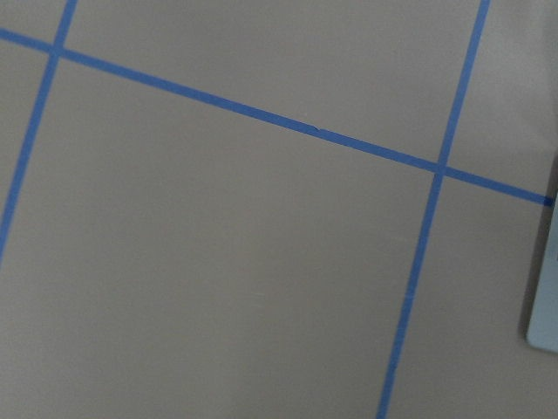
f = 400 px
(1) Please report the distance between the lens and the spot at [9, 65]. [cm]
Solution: 40.1
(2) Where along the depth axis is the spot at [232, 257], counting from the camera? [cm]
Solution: 41.0
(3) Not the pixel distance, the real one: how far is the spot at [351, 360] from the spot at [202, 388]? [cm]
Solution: 15.3
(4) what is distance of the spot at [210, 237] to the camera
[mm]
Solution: 409
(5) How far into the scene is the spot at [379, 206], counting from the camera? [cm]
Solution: 41.9
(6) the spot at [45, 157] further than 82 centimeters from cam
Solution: no
